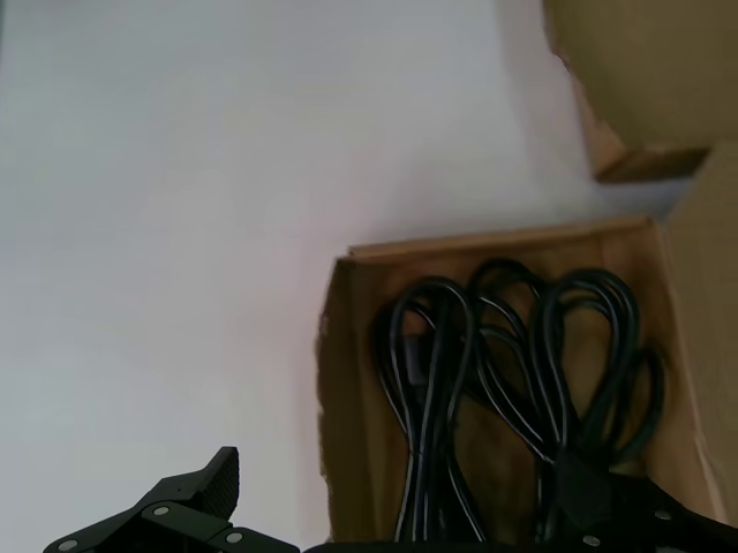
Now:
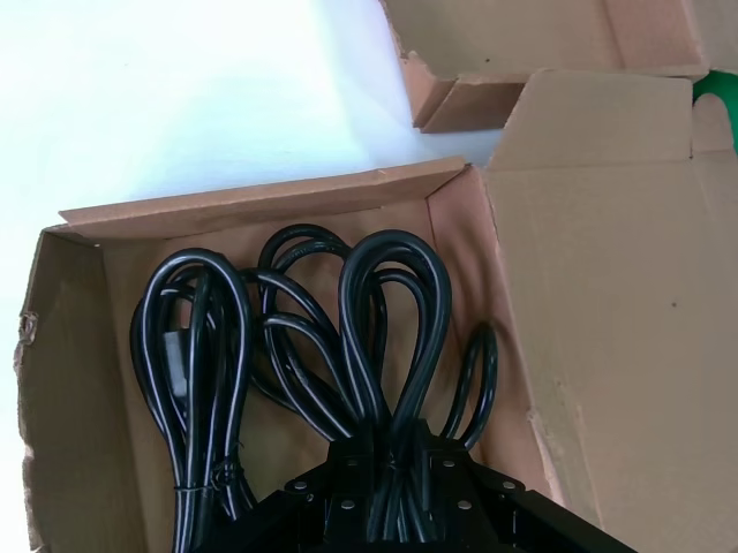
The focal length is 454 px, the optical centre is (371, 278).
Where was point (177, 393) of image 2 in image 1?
[411, 382]
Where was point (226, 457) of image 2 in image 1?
[446, 434]
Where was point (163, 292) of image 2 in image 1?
[406, 307]
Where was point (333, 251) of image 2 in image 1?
[528, 281]
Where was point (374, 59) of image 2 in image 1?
[558, 120]
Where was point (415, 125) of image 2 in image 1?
[594, 177]
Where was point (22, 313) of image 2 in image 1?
[321, 316]
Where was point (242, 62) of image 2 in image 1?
[452, 126]
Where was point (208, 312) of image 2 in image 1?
[437, 324]
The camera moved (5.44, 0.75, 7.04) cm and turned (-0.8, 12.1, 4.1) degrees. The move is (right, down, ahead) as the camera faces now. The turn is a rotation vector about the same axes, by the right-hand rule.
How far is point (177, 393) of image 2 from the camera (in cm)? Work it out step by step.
In image 1: (411, 382)
Lens distortion: small
Without the rotation = (411, 382) rotated by (0.8, -12.1, -4.1) degrees = (322, 376)
Parallax in x = 322 − 177 = 145 px
Pixels from centre = 322 − 371 = -49 px
Depth = (focal length × move right − pixels from centre × move ahead) / parallax = (454 × 5.44 − (-49) × 7.04) / 145 = (2469.76 − (-344.96)) / 145 = 2814.72 / 145 = 19.4 cm
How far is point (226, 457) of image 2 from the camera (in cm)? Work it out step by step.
In image 1: (446, 434)
Lens distortion: small
Without the rotation = (446, 434) rotated by (0.8, -12.1, -4.1) degrees = (360, 422)
Parallax in x = 360 − 226 = 134 px
Pixels from centre = 360 − 371 = -11 px
Depth = (focal length × move right − pixels from centre × move ahead) / parallax = (454 × 5.44 − (-11) × 7.04) / 134 = (2469.76 − (-77.44)) / 134 = 2547.2 / 134 = 19.0 cm
